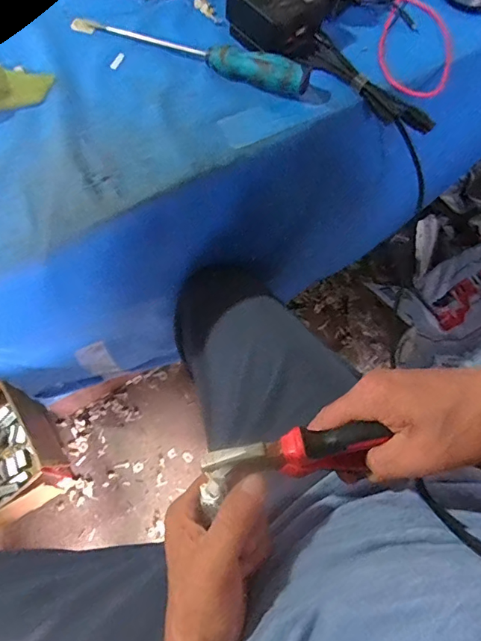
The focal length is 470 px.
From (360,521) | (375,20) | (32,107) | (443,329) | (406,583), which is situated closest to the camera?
(406,583)

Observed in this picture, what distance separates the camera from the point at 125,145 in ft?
1.460

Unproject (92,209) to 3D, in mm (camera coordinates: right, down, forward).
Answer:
(-130, -98, 411)

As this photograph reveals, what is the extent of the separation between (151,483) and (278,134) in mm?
718

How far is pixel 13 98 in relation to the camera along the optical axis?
45.0 cm

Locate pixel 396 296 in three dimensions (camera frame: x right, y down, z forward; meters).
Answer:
(0.341, -0.053, 1.017)

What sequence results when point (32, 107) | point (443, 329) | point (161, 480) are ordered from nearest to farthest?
point (32, 107) → point (161, 480) → point (443, 329)

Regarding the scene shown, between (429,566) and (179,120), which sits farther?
(179,120)

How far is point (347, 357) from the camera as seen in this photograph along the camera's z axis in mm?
1036

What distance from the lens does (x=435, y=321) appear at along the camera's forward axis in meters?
1.034

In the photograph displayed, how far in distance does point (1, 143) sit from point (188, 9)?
26.2 cm

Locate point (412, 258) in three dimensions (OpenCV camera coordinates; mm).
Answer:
(396, -143, 1073)

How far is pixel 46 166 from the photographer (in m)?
0.427

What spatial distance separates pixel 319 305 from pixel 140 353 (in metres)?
0.507

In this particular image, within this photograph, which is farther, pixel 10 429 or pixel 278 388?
pixel 10 429

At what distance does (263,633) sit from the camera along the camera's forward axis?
0.284 m

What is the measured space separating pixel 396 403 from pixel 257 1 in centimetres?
42.2

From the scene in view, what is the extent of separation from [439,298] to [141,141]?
2.693 ft

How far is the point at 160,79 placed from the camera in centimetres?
47.6

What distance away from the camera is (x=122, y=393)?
3.252 ft

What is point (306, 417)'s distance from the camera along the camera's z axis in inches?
18.29

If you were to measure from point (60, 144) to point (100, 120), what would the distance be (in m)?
0.047

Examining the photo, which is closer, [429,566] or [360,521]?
[429,566]
